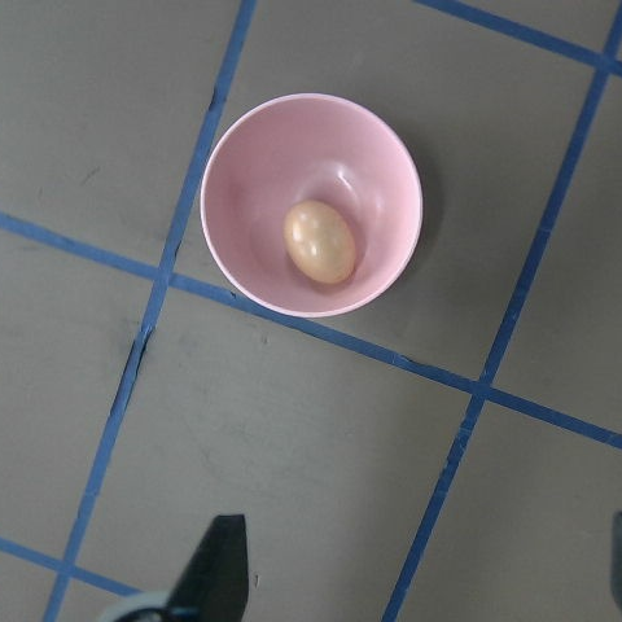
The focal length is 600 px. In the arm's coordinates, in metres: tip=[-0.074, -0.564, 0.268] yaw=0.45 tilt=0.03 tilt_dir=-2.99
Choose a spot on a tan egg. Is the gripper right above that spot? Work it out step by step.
Tan egg: at (316, 232)
Spot straight below the gripper: (406, 357)
Error right in the picture ≈ -0.058 m
Error up in the picture ≈ 0.088 m
Picture right, in the arm's axes = (cos(yaw), sin(yaw)) = (cos(0.45), sin(0.45)) = (0.900, 0.435)
Picture up, in the arm's axes = (-sin(yaw), cos(yaw)) = (-0.435, 0.900)
Move = error right * picture right + error up * picture up = -0.058 * (0.900, 0.435) + 0.088 * (-0.435, 0.900) = (-0.090, 0.054) m
New position = tip + move = (-0.074, -0.564) + (-0.090, 0.054) = (-0.164, -0.510) m
Distance to move = sqrt((-0.090)^2 + 0.054^2) = 0.105 m
Lined up (within 0.02 m)? 0.105 >= 0.02, so no
